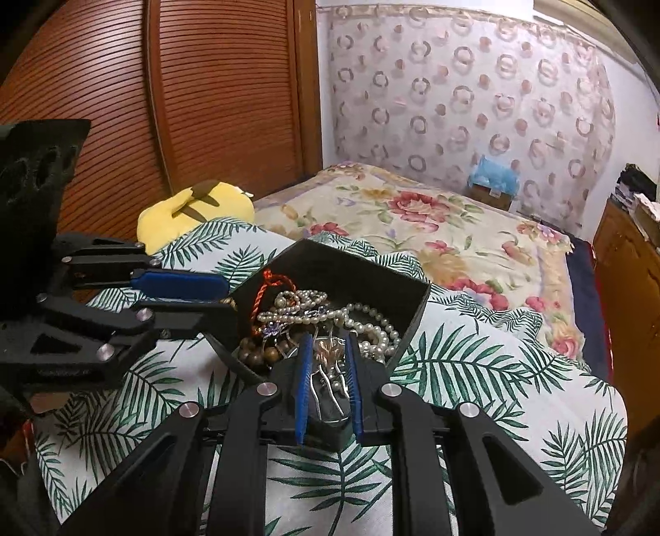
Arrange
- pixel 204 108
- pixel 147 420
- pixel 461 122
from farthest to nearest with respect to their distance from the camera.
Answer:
1. pixel 461 122
2. pixel 204 108
3. pixel 147 420

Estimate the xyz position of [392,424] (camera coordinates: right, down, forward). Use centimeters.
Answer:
(1.9, 4.5, 6.7)

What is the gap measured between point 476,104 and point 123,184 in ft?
6.774

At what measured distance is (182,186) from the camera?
0.783 m

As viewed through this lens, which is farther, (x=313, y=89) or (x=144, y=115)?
(x=313, y=89)

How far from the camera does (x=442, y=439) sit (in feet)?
0.209

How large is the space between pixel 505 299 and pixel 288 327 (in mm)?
657

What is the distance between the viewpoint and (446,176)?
171.1cm

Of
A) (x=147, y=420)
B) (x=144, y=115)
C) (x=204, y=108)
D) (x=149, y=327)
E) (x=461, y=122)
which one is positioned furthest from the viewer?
(x=461, y=122)

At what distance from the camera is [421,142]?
5.471 ft

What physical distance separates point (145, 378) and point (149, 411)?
0.037 meters

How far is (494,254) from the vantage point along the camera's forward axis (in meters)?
0.768

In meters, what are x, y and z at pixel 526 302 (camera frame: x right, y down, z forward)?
(0.584, 0.070, 0.579)

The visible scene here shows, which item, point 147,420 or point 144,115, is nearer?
point 147,420

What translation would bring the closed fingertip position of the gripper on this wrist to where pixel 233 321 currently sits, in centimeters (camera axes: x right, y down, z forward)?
(-5.0, -1.4, -0.6)

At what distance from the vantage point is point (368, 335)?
0.202 meters

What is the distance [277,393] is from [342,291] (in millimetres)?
169

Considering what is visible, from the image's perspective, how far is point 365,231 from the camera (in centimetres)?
87.7

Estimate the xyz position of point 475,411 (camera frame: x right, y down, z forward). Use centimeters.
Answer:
(4.6, 4.2, 6.2)

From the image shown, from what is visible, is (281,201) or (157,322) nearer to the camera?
(157,322)

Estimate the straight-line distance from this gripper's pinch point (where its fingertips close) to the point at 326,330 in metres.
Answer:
0.068

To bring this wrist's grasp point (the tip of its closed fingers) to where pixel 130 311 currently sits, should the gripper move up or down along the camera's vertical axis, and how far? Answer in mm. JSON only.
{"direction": "up", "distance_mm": 22}

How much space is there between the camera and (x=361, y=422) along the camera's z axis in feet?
0.224

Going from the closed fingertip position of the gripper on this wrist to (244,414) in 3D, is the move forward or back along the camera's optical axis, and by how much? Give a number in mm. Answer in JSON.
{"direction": "back", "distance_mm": 64}

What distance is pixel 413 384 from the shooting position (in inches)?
7.12

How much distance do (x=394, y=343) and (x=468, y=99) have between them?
1.931 meters

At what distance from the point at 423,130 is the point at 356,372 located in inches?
80.09
